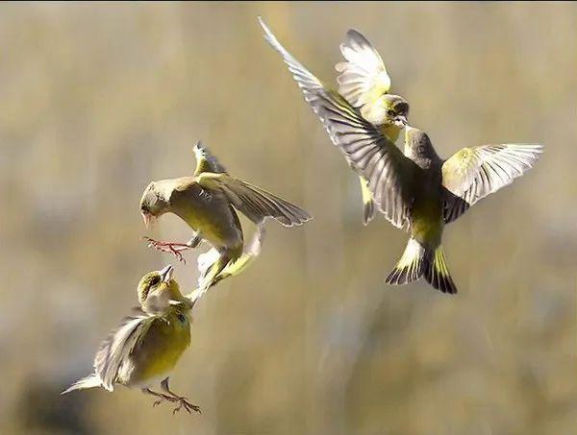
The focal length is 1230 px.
the bird with yellow belly near (146, 343) camera range: 89.5 centimetres
the bird near (412, 175) distance to camera: 93.7 centimetres
the bird near (412, 175) / the bird with yellow belly near (146, 343) distance: 23.7 centimetres
estimated depth of the surface at (406, 270): 96.3 centimetres
the surface at (244, 199) z-depth: 90.3 centimetres
